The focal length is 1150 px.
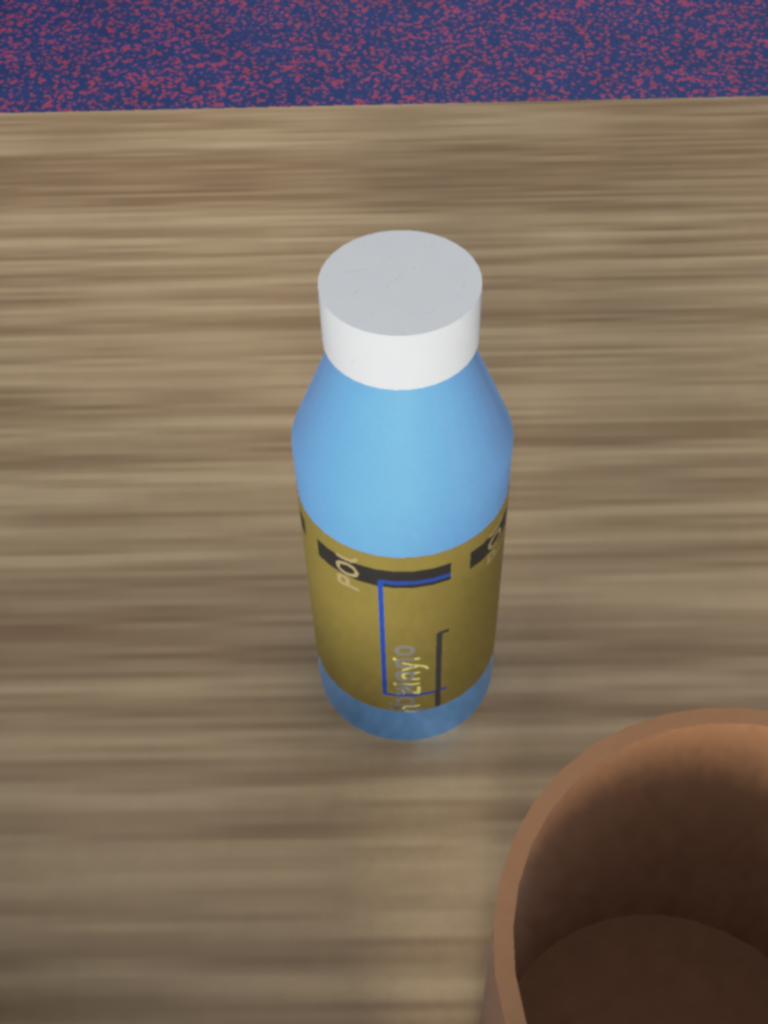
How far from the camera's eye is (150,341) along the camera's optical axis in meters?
0.395

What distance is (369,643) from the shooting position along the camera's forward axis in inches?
10.36

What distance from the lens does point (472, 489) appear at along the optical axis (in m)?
0.228

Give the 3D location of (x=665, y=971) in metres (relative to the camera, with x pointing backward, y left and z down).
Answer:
(-0.254, -0.062, 0.101)

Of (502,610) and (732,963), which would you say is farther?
(502,610)

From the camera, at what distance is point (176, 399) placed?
0.377 meters

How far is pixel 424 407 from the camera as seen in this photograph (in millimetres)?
215

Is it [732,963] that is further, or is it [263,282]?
[263,282]

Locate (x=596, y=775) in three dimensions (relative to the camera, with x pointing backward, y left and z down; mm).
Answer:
(-194, -36, 44)

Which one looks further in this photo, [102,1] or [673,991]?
[102,1]

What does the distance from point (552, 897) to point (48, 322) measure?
0.889 ft

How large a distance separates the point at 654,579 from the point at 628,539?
15 millimetres

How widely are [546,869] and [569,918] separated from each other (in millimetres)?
48

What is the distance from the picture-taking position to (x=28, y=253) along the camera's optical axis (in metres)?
0.428

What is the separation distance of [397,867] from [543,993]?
44 millimetres

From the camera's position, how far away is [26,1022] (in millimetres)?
254

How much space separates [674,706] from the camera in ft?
0.985
